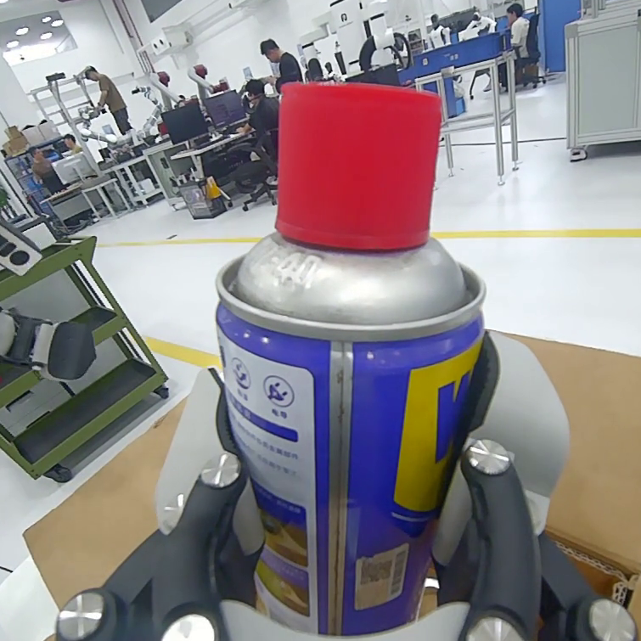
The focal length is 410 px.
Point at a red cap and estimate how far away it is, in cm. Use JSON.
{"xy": [358, 167], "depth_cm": 7.3}
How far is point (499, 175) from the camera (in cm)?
284.6
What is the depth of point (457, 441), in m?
0.10
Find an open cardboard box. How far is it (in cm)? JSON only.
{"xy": [595, 413], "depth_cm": 24.4}
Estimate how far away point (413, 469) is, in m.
0.09
